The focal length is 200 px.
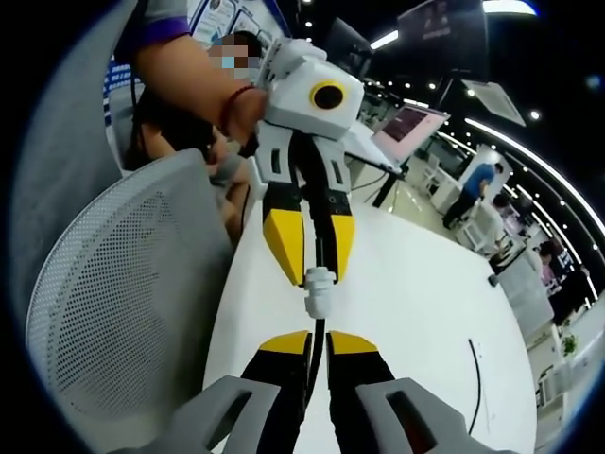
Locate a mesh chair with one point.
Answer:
(104,303)

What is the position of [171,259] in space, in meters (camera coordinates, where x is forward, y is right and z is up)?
(0.193, -0.165, -0.028)

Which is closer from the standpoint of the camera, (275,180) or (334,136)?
(275,180)

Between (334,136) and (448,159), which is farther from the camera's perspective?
(448,159)

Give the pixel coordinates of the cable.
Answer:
[318, 333]

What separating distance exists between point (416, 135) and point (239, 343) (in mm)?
658

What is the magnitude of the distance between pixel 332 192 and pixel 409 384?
0.139 metres

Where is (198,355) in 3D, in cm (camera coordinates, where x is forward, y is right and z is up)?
(20.4, -15.3, -16.1)

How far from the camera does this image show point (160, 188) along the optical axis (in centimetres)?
16.9

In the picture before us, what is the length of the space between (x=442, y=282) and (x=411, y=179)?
171.95 inches

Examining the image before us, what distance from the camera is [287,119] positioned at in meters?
0.147

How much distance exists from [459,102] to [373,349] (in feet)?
18.136

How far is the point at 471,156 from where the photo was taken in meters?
3.994

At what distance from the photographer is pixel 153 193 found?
16.1 cm

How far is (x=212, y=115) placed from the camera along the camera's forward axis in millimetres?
213

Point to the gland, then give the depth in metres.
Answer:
(319,284), 0.122 metres

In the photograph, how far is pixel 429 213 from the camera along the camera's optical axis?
3230mm

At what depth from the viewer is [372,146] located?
65.9cm

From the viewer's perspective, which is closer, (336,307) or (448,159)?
(336,307)

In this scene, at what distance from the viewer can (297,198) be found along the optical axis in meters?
0.137
